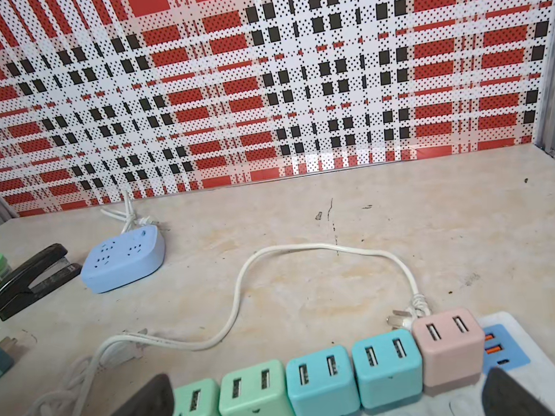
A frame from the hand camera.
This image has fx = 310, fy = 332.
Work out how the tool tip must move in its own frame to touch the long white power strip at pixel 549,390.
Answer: Right 5.8 inches / down 3.9 inches / forward 2.7 inches
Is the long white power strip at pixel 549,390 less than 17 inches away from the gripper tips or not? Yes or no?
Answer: Yes
